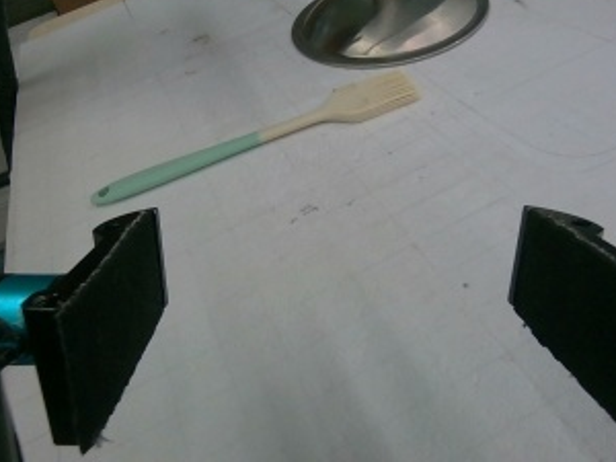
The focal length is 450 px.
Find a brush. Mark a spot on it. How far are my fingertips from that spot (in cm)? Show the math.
Where the fingertips would meet: at (326, 248), depth ~ 11.2 cm
Brush: at (374, 97), depth ~ 26.7 cm
Forward = object depth - fingertip depth = 26.7 - 11.2 = 15.5 cm
Right of the fingertips ~ 4.1 cm
Down from the fingertips ~ -7.9 cm
Distance = sqrt(forward**2 + right**2 + down**2) = sqrt(15.5**2 + 4.1**2 + (-7.9)**2) = 17.9 cm
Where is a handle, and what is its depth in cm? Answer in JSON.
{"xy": [181, 167], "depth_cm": 26.6}
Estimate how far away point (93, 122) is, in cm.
33.5
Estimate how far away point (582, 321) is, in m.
0.079
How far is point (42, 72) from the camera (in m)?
0.418
